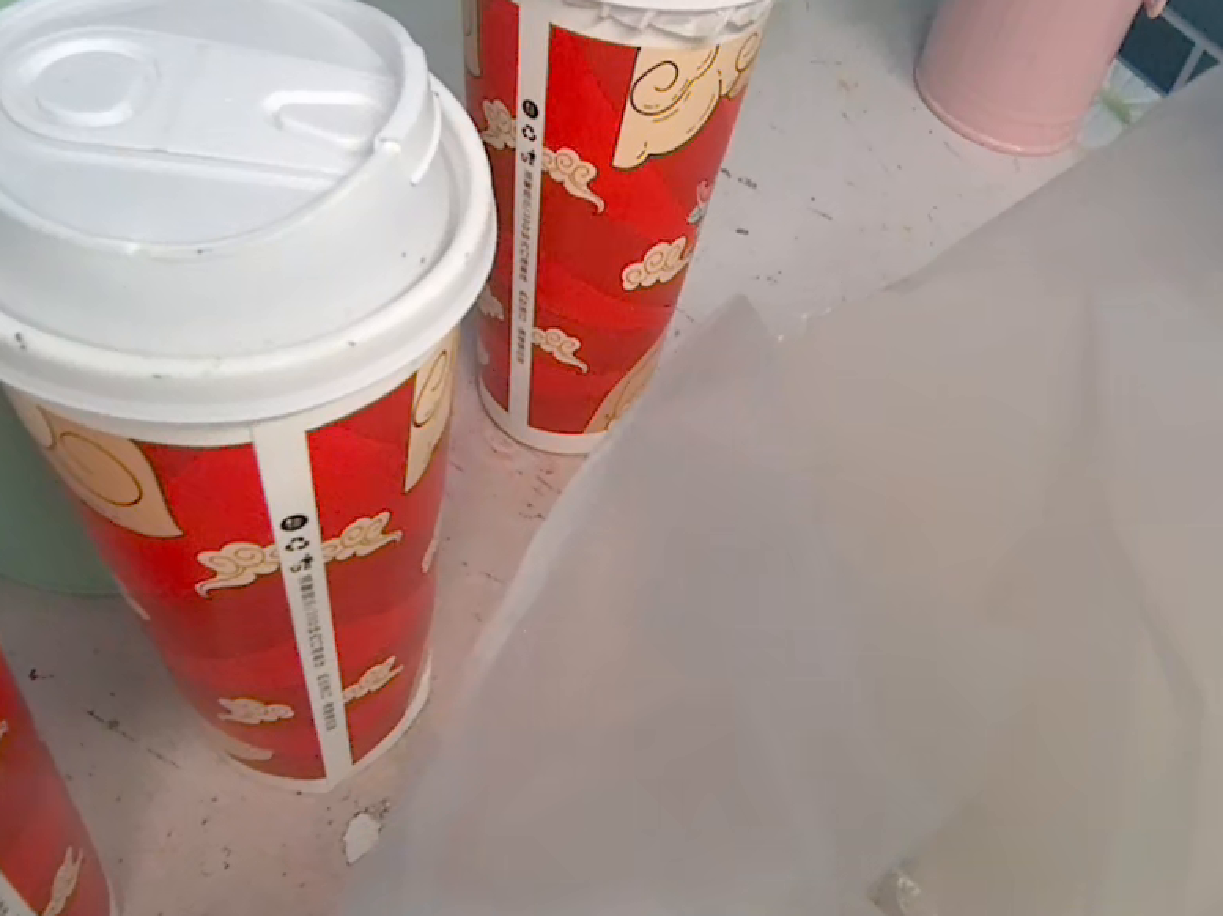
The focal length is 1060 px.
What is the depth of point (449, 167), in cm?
18.0
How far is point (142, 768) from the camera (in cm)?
27.7
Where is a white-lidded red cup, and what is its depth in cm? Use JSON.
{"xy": [192, 181], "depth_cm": 15.3}
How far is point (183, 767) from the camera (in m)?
0.279
